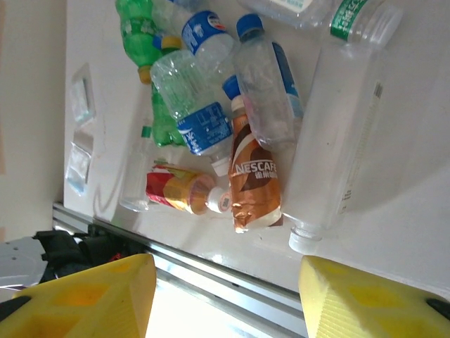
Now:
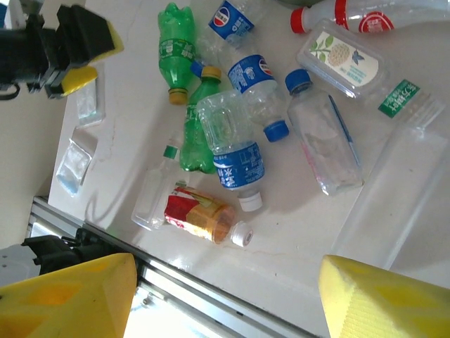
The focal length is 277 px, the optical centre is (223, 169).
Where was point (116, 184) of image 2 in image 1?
[113, 176]
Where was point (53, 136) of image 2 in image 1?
[60, 143]
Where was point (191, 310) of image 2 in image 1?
[191, 288]
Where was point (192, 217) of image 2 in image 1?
[168, 191]
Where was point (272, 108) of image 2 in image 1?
[226, 63]
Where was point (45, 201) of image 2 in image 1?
[62, 205]
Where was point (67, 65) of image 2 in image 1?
moved
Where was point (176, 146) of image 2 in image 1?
[150, 124]
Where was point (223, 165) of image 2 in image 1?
[184, 130]
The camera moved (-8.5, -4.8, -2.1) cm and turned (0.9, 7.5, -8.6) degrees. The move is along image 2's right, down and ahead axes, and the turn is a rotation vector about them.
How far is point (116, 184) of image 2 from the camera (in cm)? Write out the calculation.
Match in image 1: (113, 176)
Lens distortion: small
With the camera's turn undone = (113, 176) rotated by (-0.9, -7.5, 8.6) degrees = (68, 161)
Disparity in x = 68 - 116 = -48 px
Pixels from centre = 68 - 223 = -155 px
Depth = (focal length · move right - pixels from centre · move ahead) / disparity = (277 · (-8.5) - (-155) · (-2.1)) / (-48) = (-2354.5 - 325.5) / (-48) = -2680 / (-48) = 55.8 cm
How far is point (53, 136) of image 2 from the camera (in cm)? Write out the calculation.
Match in image 1: (60, 143)
Lens distortion: small
With the camera's turn undone = (60, 143) rotated by (-0.9, -7.5, 8.6) degrees = (14, 116)
Disparity in x = 14 - 53 = -39 px
Pixels from centre = 14 - 223 = -209 px
Depth = (focal length · move right - pixels from centre · move ahead) / disparity = (277 · (-8.5) - (-209) · (-2.1)) / (-39) = (-2354.5 - 438.9) / (-39) = -2793.4 / (-39) = 71.6 cm
